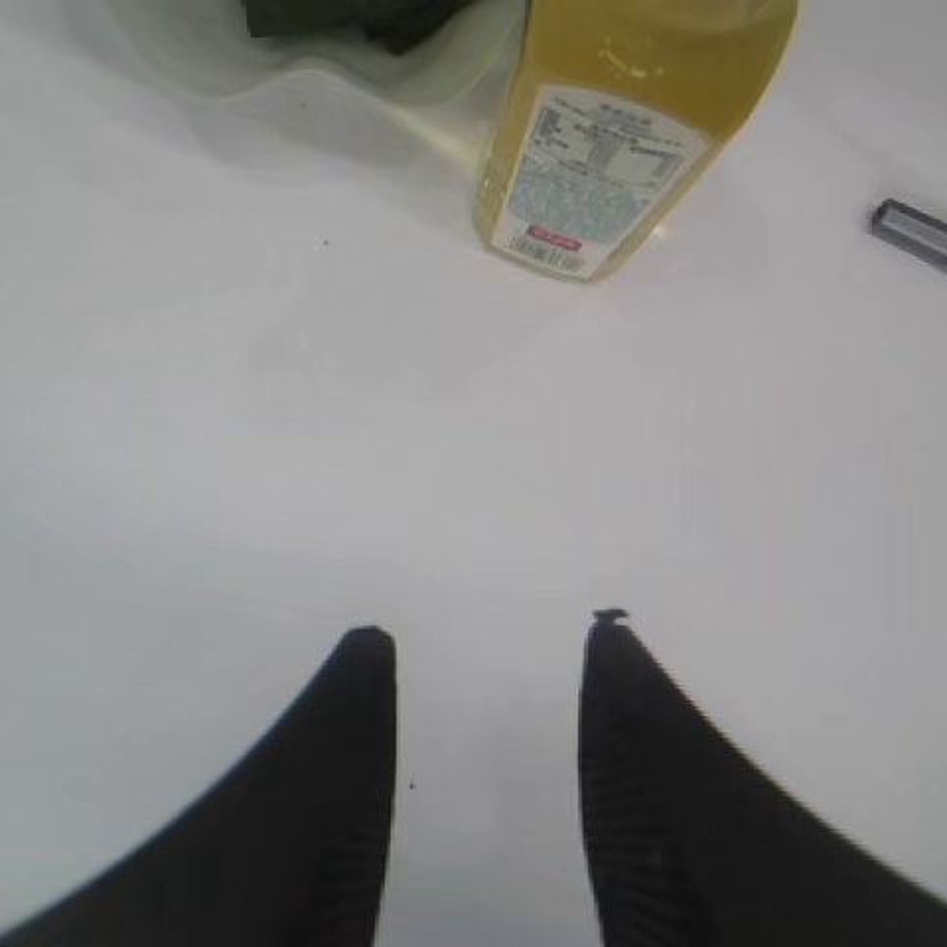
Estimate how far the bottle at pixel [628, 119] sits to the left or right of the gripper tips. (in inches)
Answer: right: 1.3 inches
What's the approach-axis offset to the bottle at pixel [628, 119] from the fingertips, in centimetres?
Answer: approximately 14.0 centimetres
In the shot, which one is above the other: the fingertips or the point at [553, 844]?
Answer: the fingertips
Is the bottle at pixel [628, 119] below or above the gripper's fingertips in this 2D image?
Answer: above
